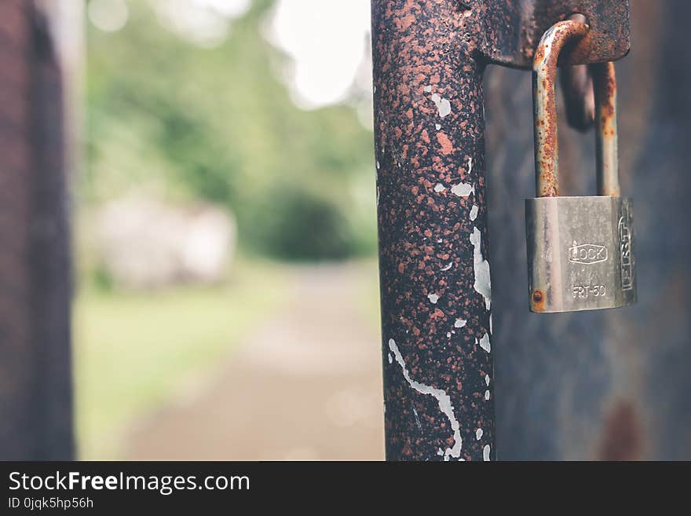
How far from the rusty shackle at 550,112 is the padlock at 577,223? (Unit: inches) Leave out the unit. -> 1.5
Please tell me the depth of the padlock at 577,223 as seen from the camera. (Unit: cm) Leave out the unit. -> 31.1
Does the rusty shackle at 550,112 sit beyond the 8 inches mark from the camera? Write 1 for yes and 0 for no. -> 1
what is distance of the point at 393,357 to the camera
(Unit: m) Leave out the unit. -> 0.312
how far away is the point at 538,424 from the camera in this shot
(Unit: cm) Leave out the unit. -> 37.2
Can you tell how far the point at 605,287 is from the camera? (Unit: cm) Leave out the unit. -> 31.3
